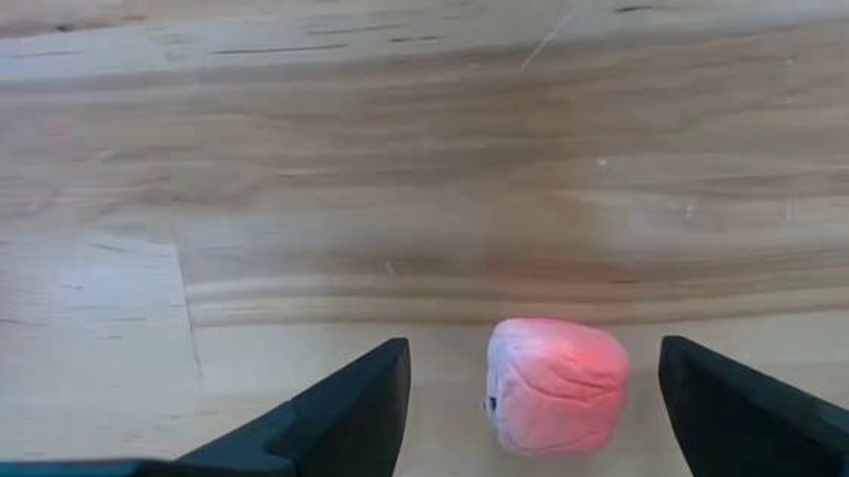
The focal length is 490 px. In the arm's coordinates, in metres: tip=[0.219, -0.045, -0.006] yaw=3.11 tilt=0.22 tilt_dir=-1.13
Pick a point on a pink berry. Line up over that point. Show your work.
Pink berry: at (558, 385)
Going straight down, the gripper lands at: (539, 358)
Error right in the image ≈ 0.004 m
Error up in the image ≈ -0.002 m
Image right, in the arm's axes = (cos(yaw), sin(yaw)) = (cos(3.11), sin(3.11)) = (-1.000, 0.032)
Image up, in the arm's axes = (-sin(yaw), cos(yaw)) = (-0.032, -1.000)
Move = error right * image right + error up * image up = 0.004 * (-1.000, 0.032) + (-0.002) * (-0.032, -1.000) = (-0.004, 0.002) m
Target = tip + move = (0.219, -0.045) + (-0.004, 0.002) = (0.215, -0.043) m
Distance to move = sqrt((-0.004)^2 + 0.002^2) = 0.004 m
Lined up before moving (within 0.02 m)? 0.004 < 0.02, so yes
